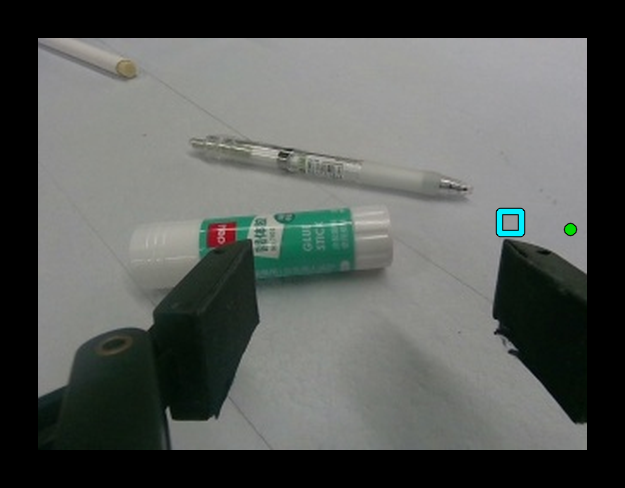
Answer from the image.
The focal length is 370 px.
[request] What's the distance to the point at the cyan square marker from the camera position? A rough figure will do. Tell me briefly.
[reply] Approximately 165 mm.
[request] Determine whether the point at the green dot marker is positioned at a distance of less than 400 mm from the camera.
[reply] Yep.
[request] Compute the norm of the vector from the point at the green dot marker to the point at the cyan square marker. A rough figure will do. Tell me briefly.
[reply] 27 mm
